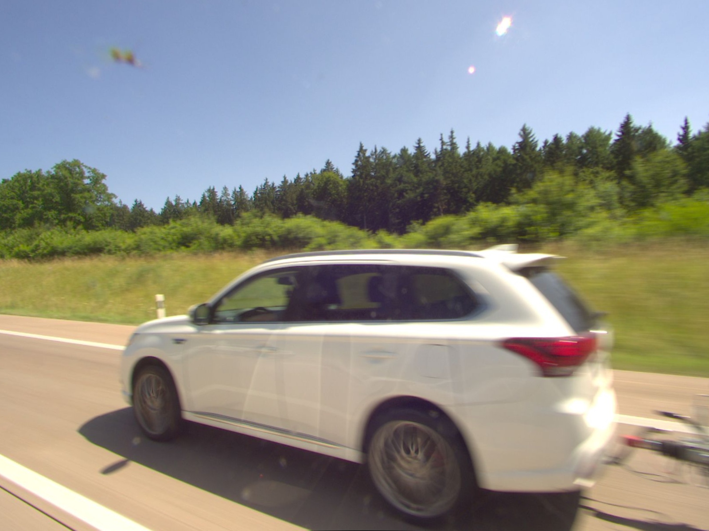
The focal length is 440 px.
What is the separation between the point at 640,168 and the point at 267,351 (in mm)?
42859

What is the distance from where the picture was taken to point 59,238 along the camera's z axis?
40.1m

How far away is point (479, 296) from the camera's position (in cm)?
360

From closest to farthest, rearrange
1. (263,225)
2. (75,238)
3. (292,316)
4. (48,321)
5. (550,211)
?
(292,316), (48,321), (550,211), (263,225), (75,238)

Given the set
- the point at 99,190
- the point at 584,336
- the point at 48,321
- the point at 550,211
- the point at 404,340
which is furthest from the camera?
the point at 99,190

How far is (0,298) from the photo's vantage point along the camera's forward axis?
89.7 feet

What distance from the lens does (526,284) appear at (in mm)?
2434

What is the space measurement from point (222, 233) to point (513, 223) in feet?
63.0

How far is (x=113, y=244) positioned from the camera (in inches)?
1441

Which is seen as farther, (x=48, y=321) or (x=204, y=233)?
(x=204, y=233)

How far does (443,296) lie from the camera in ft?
9.38

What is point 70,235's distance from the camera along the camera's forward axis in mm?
44404

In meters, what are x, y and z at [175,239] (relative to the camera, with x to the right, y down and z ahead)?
(-12.93, -1.82, 31.62)

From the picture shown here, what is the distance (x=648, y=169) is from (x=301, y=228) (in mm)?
30880

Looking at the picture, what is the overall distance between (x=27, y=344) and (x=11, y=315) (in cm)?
1055

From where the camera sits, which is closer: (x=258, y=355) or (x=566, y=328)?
(x=566, y=328)

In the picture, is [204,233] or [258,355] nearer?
[258,355]

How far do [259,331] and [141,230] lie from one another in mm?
35512

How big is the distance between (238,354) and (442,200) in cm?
7882

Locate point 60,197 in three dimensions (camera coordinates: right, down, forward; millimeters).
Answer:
(-50471, -11210, 75644)

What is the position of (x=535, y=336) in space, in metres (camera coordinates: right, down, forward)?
(0.97, 0.37, 2.32)

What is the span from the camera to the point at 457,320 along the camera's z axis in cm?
289

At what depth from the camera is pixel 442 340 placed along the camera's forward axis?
8.36ft
